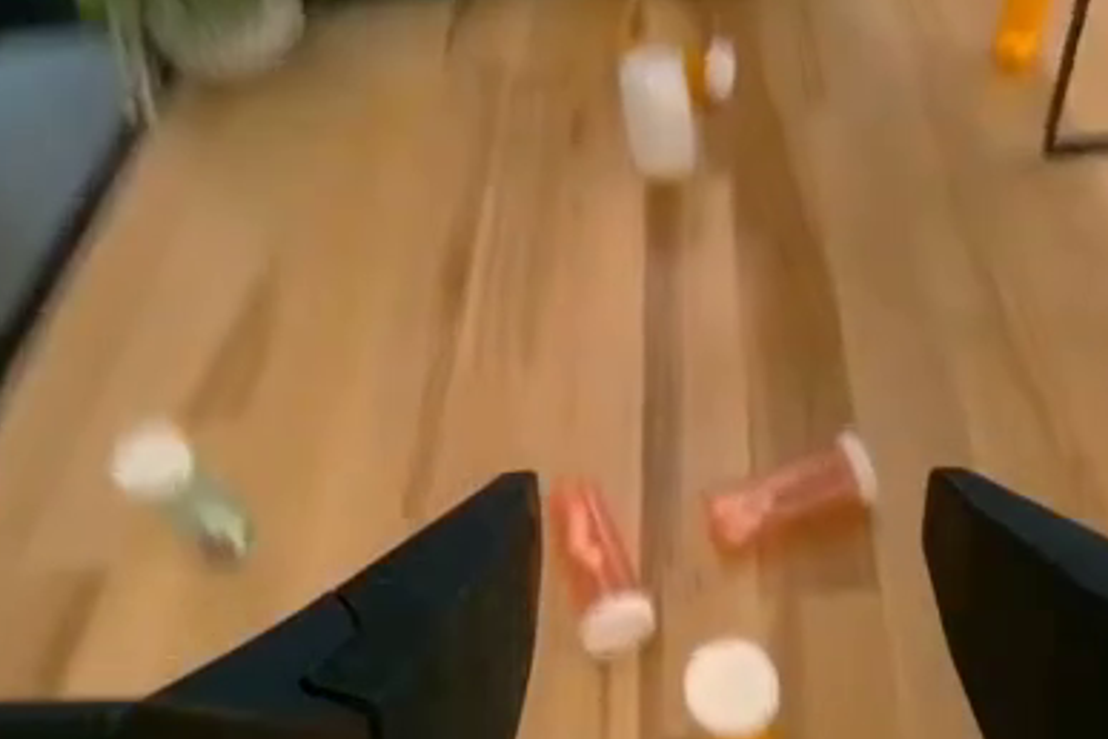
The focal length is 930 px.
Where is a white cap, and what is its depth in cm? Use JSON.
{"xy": [734, 680], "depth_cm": 25.8}
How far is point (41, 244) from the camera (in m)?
0.513
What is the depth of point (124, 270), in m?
0.490
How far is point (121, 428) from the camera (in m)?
0.421
